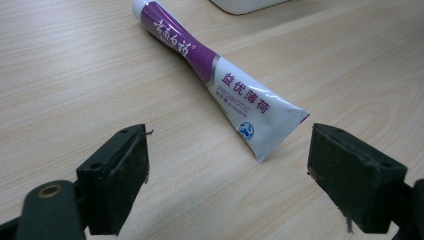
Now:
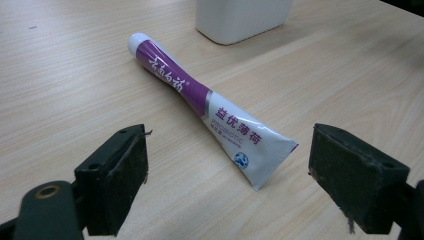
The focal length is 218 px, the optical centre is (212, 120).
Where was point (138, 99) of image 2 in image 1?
[141, 64]
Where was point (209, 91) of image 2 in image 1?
[216, 56]
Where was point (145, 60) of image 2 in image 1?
[150, 23]
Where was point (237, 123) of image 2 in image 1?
[244, 90]
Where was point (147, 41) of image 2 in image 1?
[152, 3]
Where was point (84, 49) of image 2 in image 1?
[87, 11]
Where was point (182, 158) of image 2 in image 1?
[184, 126]
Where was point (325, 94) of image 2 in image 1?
[340, 71]
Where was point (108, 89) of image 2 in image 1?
[110, 52]
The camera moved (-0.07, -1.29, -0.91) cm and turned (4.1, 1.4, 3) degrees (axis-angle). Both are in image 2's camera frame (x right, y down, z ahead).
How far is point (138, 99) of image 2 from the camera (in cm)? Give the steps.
Same point in image 1: (141, 64)
Lens distortion: small
With the camera's turn undone = (141, 64) rotated by (-4.1, -1.4, -3) degrees = (134, 84)
Shift in y = 84 - 99 = -15 px
Pixels from centre = 84 - 120 = -36 px
Depth = (focal length · move down - pixels from centre · move ahead) / shift = (218 · (-1.29) - (-36) · (-0.91)) / (-15) = (-281.22 - 32.76) / (-15) = -313.98 / (-15) = 20.9 cm
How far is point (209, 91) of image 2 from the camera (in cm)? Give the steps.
Same point in image 1: (216, 56)
Lens distortion: small
With the camera's turn undone = (216, 56) rotated by (-4.1, -1.4, -3) degrees = (208, 73)
Shift in y = 73 - 91 = -18 px
Pixels from centre = 73 - 120 = -47 px
Depth = (focal length · move down - pixels from centre · move ahead) / shift = (218 · (-1.29) - (-47) · (-0.91)) / (-18) = (-281.22 - 42.77) / (-18) = -323.99 / (-18) = 18.0 cm
